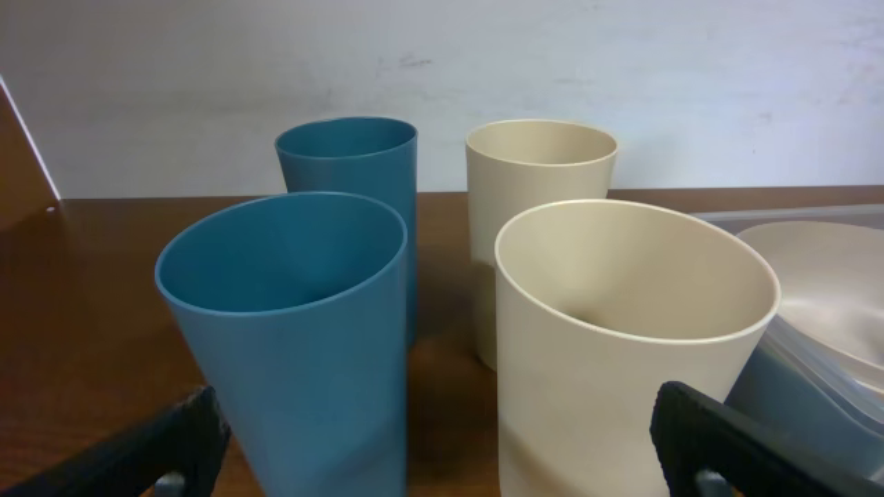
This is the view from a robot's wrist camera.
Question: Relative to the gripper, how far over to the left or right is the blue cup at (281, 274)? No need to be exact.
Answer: 7cm to the left

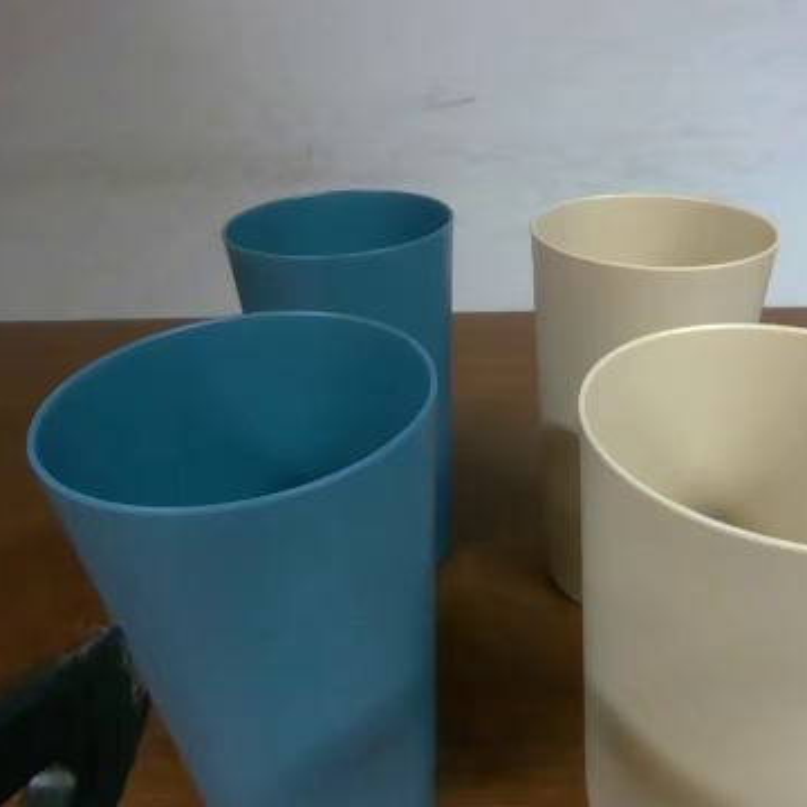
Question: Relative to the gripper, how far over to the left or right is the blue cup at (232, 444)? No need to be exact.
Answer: 7cm to the left

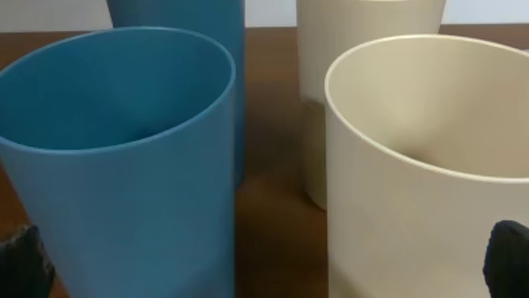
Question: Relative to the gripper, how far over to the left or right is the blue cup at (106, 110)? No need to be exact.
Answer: 7cm to the left

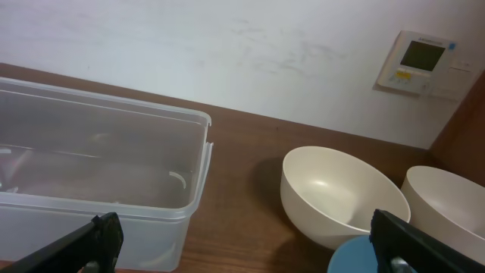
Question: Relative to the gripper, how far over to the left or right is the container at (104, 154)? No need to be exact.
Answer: 20cm to the left

